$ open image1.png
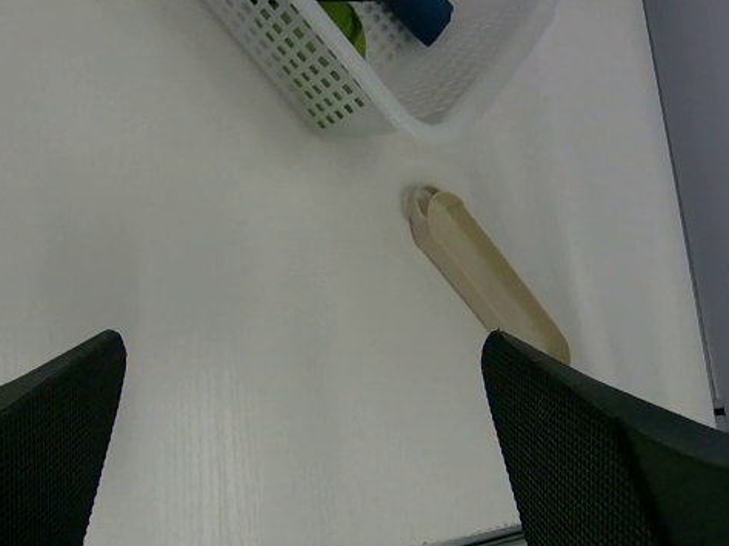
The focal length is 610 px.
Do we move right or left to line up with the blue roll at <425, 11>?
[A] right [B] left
[A] right
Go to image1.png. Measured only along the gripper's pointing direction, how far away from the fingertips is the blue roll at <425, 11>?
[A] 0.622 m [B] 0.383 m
[B] 0.383 m
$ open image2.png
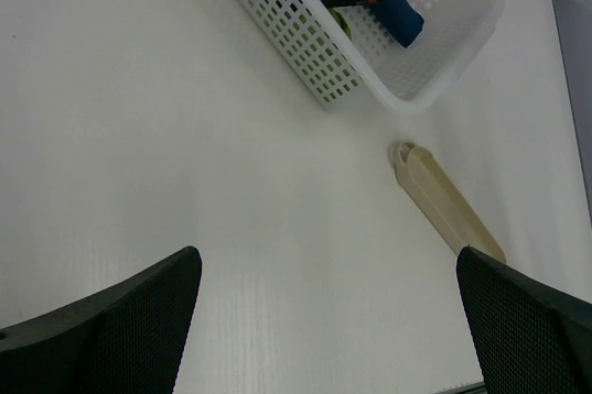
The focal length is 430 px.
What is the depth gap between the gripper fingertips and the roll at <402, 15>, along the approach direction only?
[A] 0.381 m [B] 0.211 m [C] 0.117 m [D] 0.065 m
[A] 0.381 m
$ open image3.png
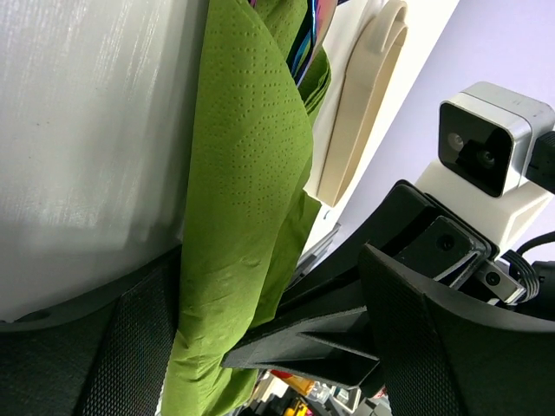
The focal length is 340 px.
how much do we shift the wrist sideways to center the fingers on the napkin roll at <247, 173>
0.006 m to the left
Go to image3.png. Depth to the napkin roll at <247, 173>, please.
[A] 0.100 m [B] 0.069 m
[A] 0.100 m
